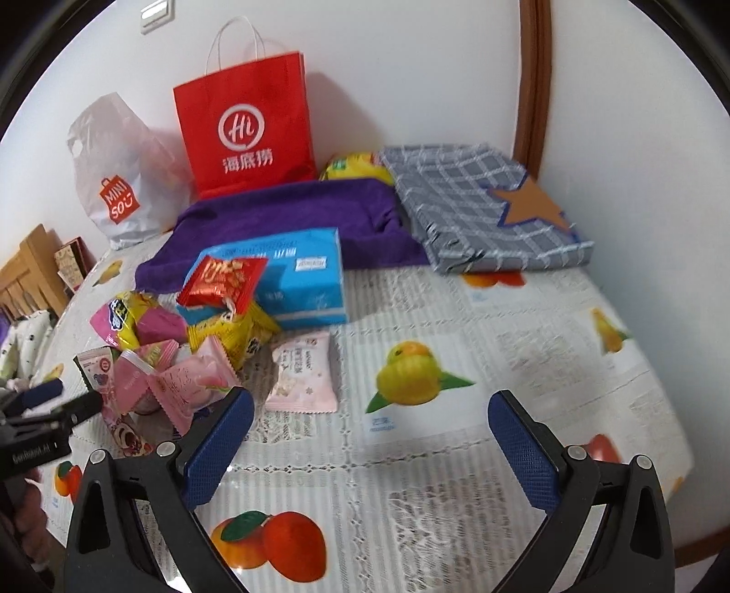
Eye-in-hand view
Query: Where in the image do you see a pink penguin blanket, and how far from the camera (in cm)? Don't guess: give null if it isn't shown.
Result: null
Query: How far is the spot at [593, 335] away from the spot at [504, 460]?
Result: 18.5 cm
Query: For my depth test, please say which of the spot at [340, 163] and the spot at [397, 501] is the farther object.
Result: The spot at [340, 163]
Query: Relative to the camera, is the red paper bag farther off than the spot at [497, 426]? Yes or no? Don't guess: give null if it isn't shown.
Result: Yes
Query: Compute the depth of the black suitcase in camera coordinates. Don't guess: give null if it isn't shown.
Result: null
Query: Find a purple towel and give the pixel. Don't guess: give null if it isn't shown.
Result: [283, 214]
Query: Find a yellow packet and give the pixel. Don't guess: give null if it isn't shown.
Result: [356, 166]
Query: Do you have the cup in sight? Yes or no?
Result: No
